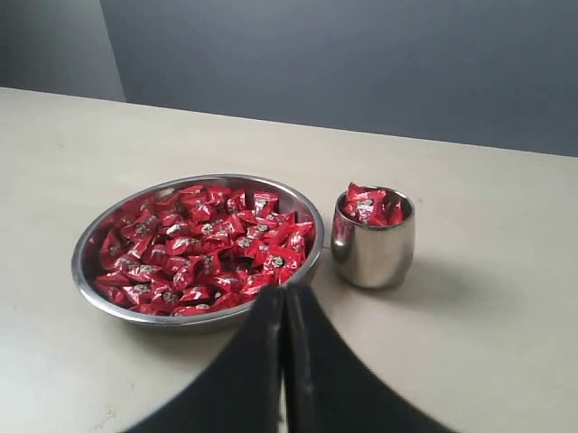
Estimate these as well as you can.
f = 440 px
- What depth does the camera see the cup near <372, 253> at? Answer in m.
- 0.371 m.
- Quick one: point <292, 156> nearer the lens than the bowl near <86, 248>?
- No.
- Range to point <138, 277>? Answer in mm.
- 401 mm.
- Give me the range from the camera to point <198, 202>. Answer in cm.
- 49.6 cm.
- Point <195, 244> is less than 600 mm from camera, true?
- Yes.
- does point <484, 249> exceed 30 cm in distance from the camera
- Yes.
